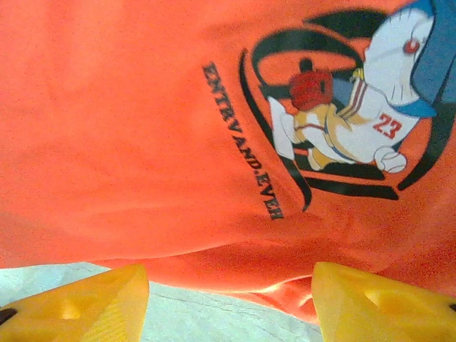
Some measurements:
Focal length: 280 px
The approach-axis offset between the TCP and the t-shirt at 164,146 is 5.9 centimetres.
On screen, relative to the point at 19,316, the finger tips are higher.
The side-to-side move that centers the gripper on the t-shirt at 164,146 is 3.1 centimetres to the left.
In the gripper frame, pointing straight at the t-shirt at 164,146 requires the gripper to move up.
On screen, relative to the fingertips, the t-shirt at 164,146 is higher.
